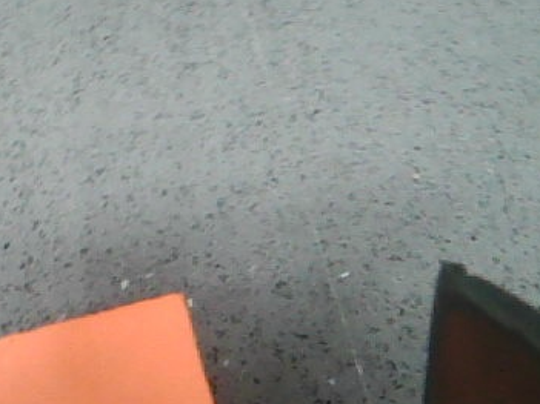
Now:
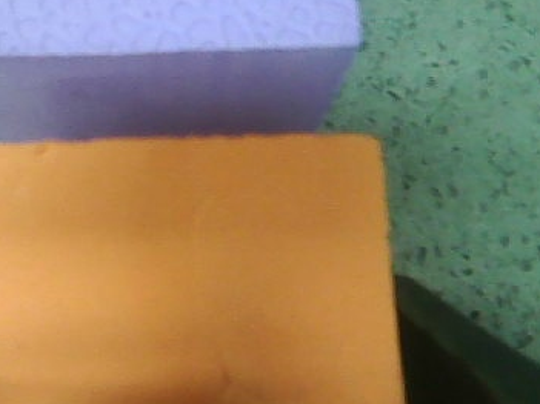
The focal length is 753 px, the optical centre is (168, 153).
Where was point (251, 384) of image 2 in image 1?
out of view
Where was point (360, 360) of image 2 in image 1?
out of view
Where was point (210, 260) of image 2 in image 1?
out of view
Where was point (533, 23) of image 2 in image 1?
out of view
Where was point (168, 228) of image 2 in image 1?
out of view
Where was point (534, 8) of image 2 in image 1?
out of view
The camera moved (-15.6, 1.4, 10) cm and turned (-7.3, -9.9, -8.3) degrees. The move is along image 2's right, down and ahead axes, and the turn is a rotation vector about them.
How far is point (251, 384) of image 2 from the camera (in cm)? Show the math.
Same point in image 1: out of view, so can't triangulate
Depth by eye ≈ 8.5 cm
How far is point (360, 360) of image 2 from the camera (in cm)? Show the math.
Same point in image 1: out of view, so can't triangulate
Depth by eye ≈ 8.6 cm
